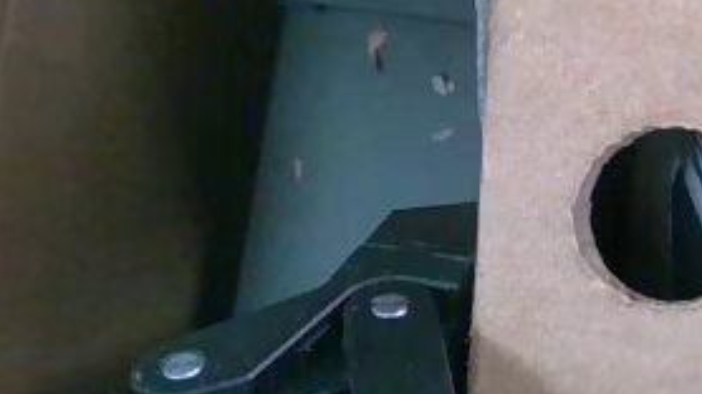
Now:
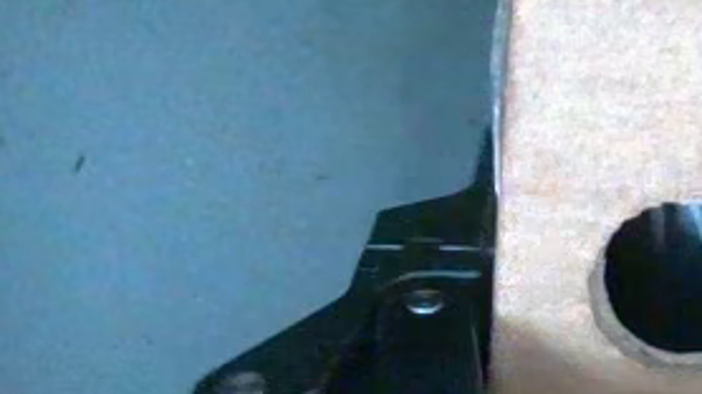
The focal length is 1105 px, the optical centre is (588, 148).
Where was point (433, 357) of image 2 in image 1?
on the gripper
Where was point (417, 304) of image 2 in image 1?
on the gripper
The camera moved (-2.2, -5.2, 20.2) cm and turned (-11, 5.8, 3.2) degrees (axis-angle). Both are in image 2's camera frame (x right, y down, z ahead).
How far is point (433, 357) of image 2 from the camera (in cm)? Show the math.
Match in image 1: it moves with the camera, so can't triangulate
Depth ~ 11.1 cm
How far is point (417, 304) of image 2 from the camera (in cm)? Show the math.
Match in image 1: it moves with the camera, so can't triangulate
Depth ~ 12.1 cm
